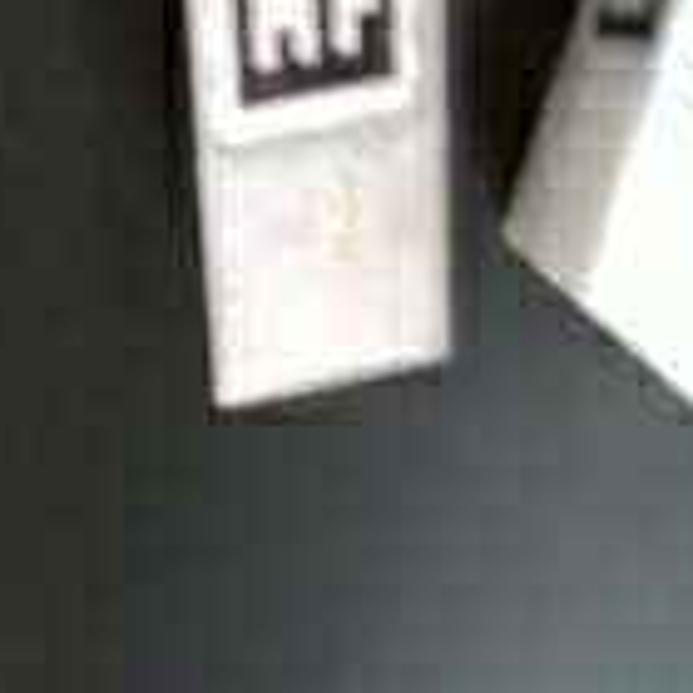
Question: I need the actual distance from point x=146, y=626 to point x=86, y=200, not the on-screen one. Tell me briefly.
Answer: 43 mm or so.

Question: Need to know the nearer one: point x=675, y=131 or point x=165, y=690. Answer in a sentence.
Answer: That's point x=675, y=131.

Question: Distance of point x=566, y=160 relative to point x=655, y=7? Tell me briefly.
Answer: roughly 17 mm

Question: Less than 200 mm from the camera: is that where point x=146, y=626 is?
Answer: Yes

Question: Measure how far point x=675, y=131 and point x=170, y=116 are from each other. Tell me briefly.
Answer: Around 72 mm.

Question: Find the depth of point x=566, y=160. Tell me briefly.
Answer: 117 mm from the camera.

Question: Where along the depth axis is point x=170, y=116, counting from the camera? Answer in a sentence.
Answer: The camera is 124 mm from point x=170, y=116.

